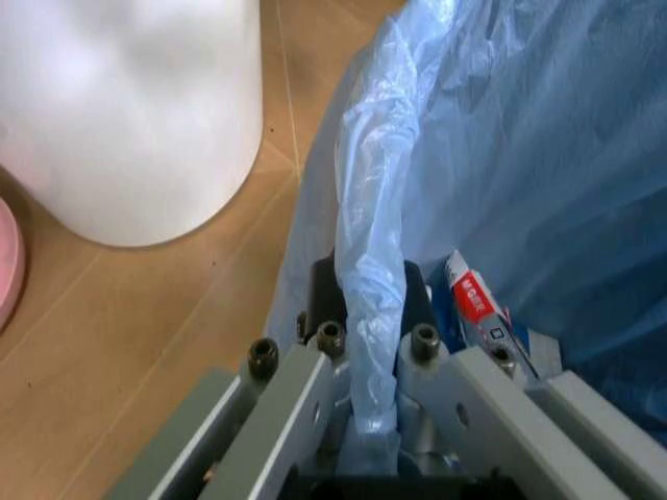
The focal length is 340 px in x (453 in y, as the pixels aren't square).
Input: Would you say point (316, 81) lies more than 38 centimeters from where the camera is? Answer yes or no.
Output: yes
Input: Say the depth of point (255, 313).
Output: The depth is 45 centimeters.
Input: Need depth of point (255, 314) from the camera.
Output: 45 centimeters, roughly.
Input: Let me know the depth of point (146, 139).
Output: Approximately 33 centimeters.
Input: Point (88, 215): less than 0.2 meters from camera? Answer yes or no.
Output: no
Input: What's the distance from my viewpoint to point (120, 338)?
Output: Close to 42 centimeters.
